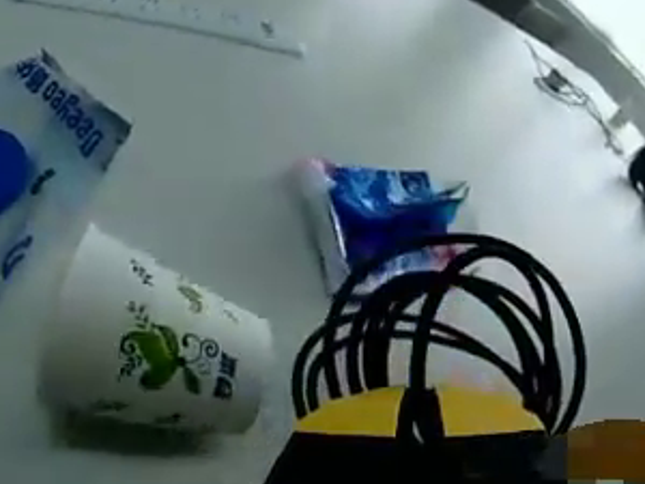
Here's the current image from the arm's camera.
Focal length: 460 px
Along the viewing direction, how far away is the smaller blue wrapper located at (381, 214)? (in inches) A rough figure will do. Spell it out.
eleven inches
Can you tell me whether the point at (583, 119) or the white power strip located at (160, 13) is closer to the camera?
the white power strip located at (160, 13)
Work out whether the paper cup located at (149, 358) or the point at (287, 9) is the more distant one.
the point at (287, 9)
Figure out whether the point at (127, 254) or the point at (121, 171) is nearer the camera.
the point at (127, 254)
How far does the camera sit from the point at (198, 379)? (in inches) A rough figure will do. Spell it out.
six inches
